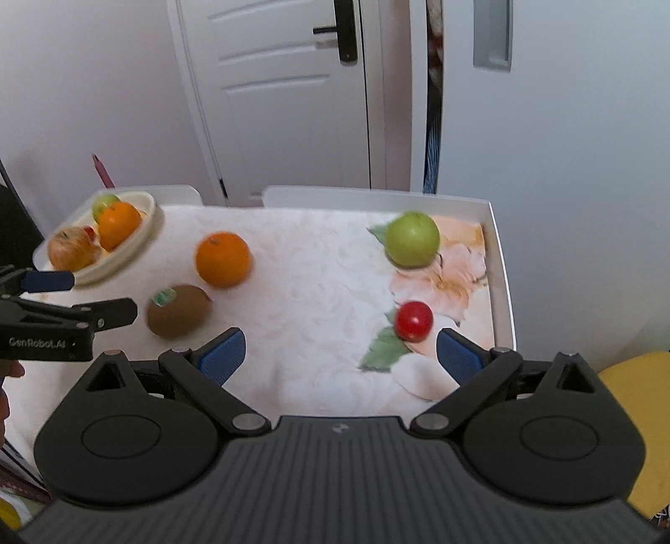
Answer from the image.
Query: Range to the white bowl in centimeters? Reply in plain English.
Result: From the lens, the white bowl is about 41.4 centimeters away.
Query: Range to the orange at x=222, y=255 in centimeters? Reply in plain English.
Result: From the lens, the orange at x=222, y=255 is about 28.1 centimeters away.
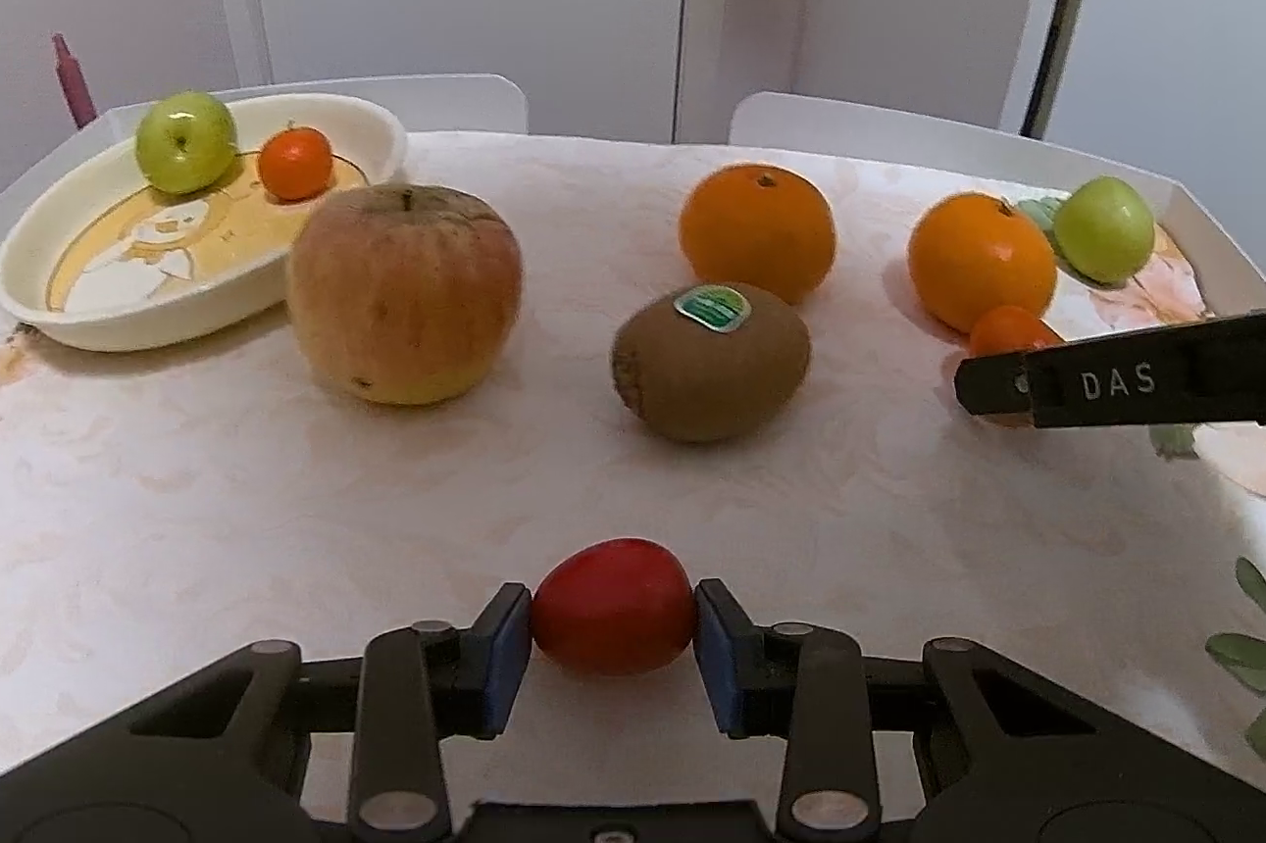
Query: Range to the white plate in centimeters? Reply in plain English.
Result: From the lens, the white plate is about 26.9 centimeters away.
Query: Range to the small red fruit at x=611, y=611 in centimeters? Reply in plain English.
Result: From the lens, the small red fruit at x=611, y=611 is about 13.8 centimeters away.
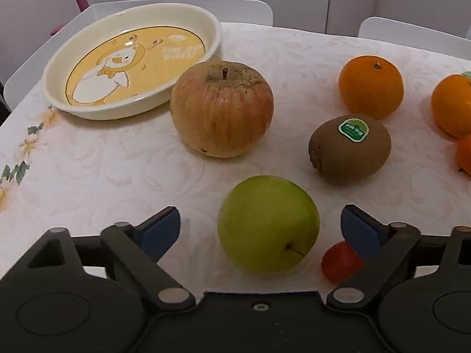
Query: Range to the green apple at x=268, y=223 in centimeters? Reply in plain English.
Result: From the lens, the green apple at x=268, y=223 is about 13.8 centimeters away.
